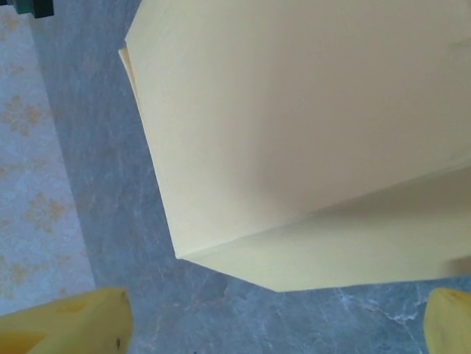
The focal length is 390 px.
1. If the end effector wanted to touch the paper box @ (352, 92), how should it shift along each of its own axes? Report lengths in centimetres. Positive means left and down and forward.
(-1, -5, +1)
